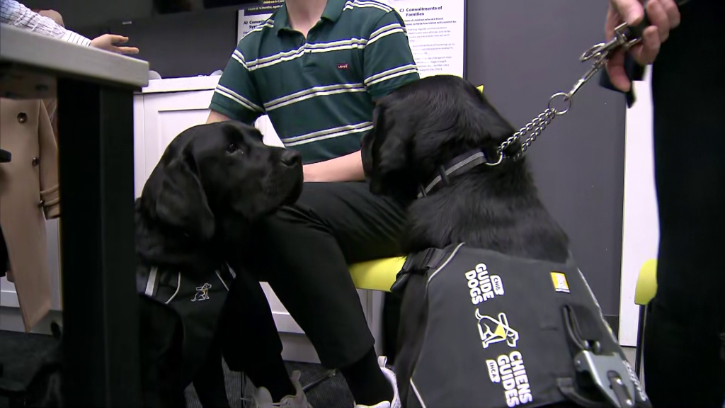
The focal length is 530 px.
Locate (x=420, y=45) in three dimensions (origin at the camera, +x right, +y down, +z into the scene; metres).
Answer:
(0.23, -0.62, 2.06)

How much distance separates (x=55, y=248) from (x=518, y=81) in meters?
1.93

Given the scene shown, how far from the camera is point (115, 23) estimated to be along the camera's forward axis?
225 cm

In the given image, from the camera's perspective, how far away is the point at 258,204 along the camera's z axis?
1.04 m

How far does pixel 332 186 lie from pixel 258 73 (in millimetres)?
388

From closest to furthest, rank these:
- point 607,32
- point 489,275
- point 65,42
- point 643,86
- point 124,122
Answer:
1. point 65,42
2. point 124,122
3. point 489,275
4. point 607,32
5. point 643,86

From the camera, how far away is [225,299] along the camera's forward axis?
952 mm

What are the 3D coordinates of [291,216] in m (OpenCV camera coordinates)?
(-0.14, 0.03, 1.06)

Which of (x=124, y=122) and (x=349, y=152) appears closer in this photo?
(x=124, y=122)

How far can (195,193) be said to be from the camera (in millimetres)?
950

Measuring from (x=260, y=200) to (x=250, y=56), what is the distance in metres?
0.46

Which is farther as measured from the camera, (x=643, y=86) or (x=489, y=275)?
(x=643, y=86)

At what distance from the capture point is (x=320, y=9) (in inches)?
51.7

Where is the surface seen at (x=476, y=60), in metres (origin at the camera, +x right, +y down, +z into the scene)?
(0.45, -0.56, 2.07)

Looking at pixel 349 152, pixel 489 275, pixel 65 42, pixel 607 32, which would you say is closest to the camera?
pixel 65 42

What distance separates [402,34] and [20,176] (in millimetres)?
989

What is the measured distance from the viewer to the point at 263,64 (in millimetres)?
1299

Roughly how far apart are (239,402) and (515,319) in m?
0.86

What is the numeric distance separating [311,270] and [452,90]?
17.0 inches

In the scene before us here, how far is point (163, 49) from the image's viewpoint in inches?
93.2

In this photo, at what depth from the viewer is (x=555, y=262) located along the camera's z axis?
0.72 m

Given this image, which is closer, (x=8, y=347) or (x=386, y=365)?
(x=386, y=365)

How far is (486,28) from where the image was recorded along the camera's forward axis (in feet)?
6.73
